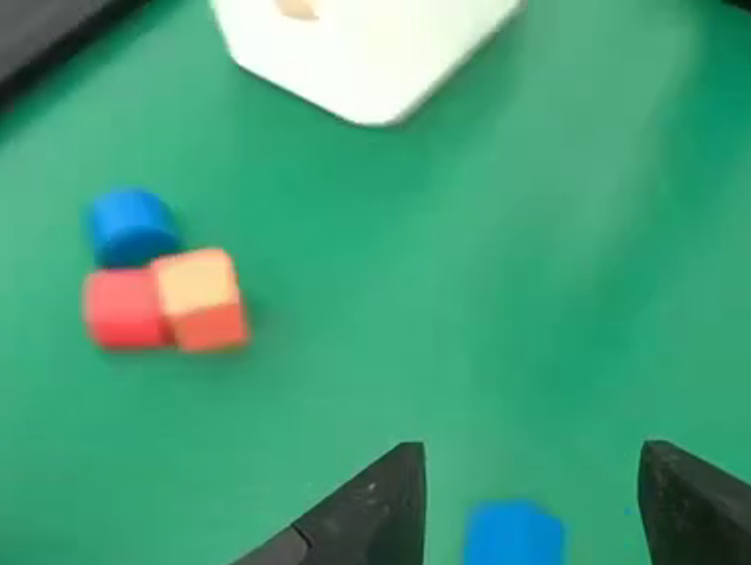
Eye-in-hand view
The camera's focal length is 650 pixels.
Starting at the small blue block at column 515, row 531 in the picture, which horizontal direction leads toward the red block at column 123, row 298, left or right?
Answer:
left
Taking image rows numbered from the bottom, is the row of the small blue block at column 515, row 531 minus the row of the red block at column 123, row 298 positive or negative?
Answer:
negative
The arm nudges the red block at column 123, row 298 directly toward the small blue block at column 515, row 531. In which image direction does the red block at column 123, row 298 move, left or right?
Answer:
right
